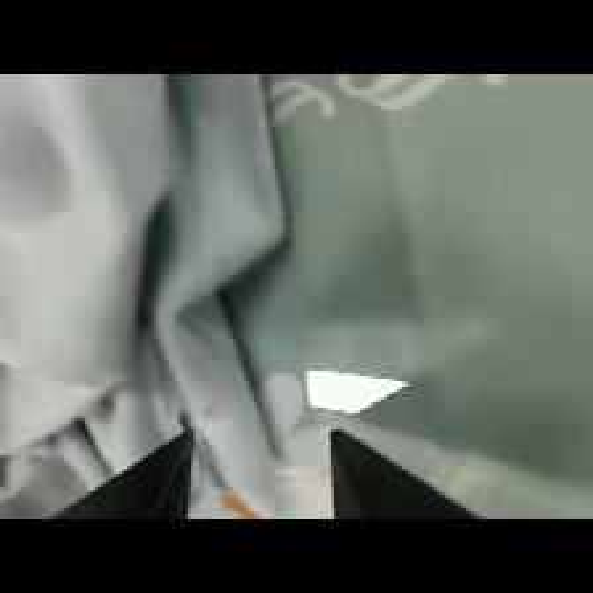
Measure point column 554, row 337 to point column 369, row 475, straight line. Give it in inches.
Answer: They're about 2.3 inches apart.
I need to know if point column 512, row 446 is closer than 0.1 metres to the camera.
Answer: No.
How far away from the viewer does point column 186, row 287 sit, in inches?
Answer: The camera is 6.4 inches from point column 186, row 287.
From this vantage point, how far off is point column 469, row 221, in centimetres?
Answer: Its depth is about 12.2 centimetres.
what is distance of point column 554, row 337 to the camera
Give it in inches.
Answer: 4.8 inches from the camera.
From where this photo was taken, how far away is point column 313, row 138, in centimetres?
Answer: Roughly 13.6 centimetres.
